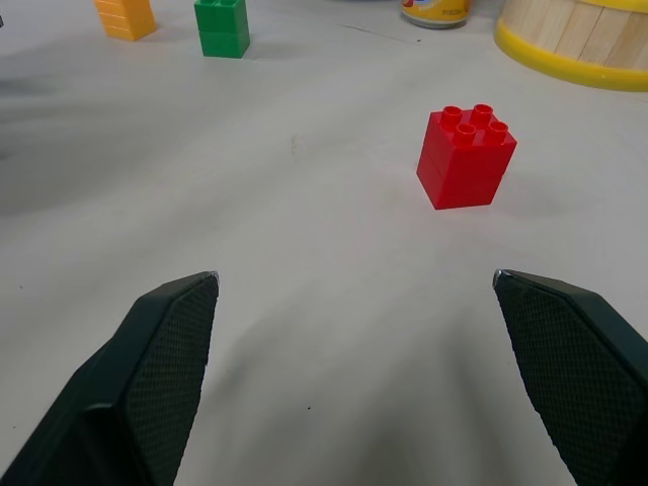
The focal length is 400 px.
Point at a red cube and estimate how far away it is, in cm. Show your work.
Position in the image: (466, 155)
Opposite edges: (455, 208), (478, 104)
Size in pixels = sqrt((478 - 455)^2 + (208 - 104)^2) = 107 px
Actual size: about 4.8 cm
Distance from the camera = focal length * actual size / size in pixels = 400 * 4.8 / 107 = 17.9 cm
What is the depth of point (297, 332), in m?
0.143
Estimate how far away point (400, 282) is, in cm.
15.8
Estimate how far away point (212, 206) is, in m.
0.190
